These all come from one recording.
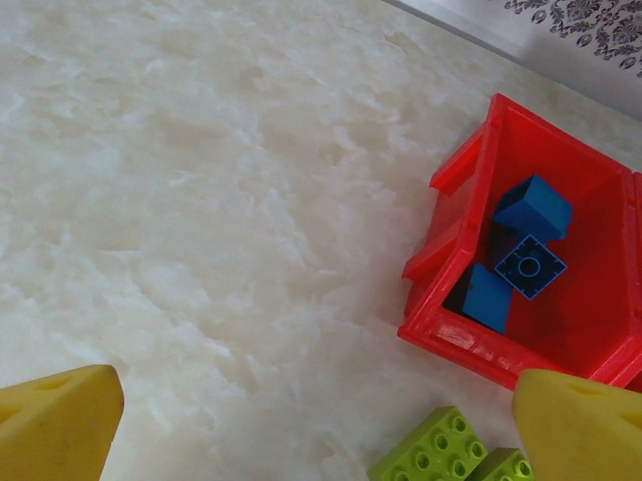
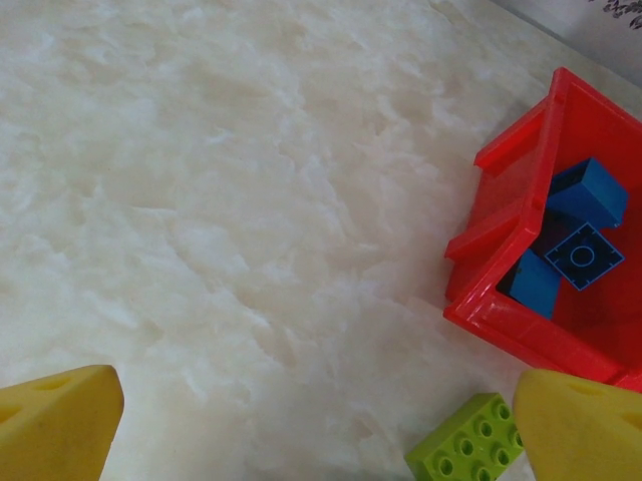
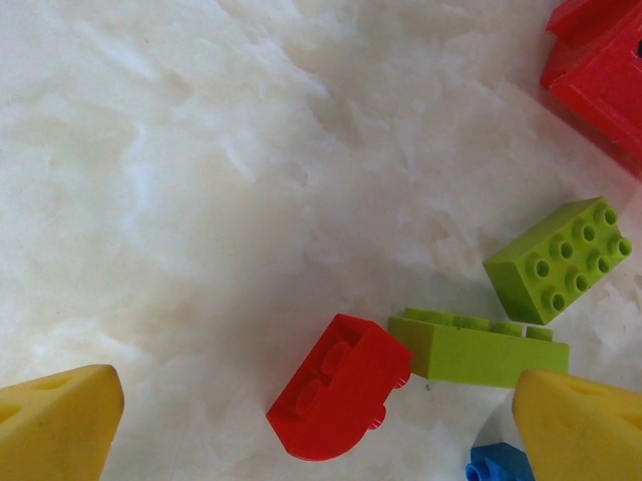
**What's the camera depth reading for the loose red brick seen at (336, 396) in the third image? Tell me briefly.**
12.5 cm or so.

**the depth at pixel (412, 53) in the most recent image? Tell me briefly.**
Close to 17.8 cm.

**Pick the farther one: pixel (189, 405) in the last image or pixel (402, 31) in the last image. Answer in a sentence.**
Pixel (402, 31) in the last image is deeper.

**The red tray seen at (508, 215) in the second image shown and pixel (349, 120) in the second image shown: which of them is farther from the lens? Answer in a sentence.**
Pixel (349, 120) in the second image shown is more distant.

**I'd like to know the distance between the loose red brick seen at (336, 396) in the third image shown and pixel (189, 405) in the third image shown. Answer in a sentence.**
I'd say 5.3 cm.

